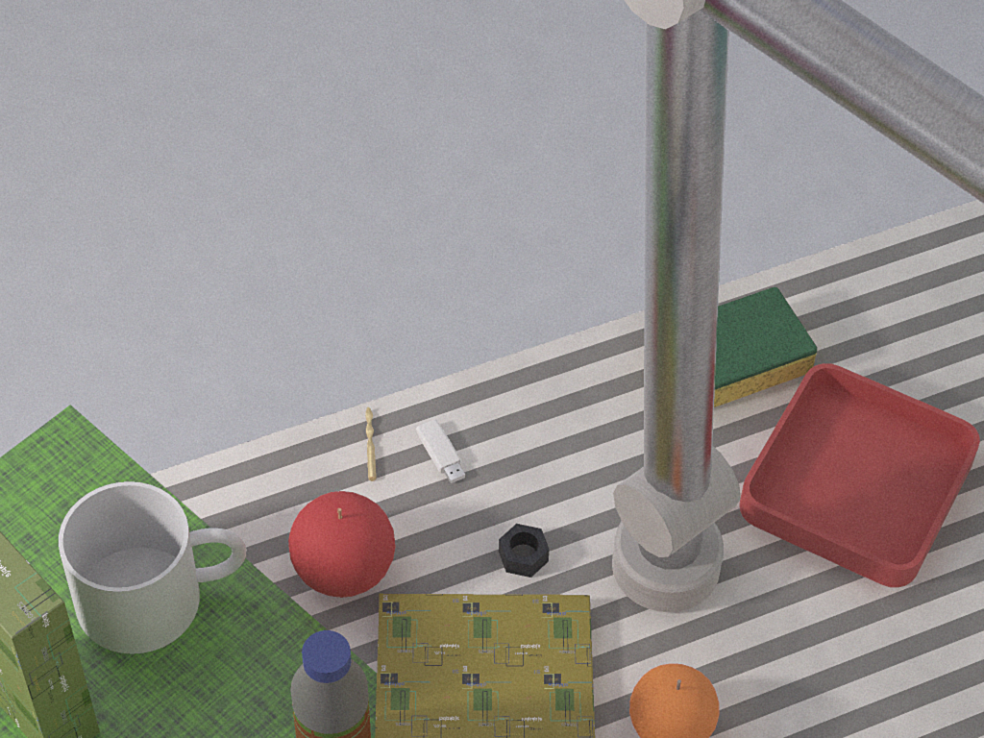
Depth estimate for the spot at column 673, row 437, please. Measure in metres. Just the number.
1.41
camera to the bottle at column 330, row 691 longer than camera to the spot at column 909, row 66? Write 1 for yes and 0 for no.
1
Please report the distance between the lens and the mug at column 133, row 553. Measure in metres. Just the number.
1.57
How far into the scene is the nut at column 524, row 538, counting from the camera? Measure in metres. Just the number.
1.57
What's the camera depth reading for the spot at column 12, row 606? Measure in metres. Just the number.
1.34
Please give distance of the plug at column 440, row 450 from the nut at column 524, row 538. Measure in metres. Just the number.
0.10
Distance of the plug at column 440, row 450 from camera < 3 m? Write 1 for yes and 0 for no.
1
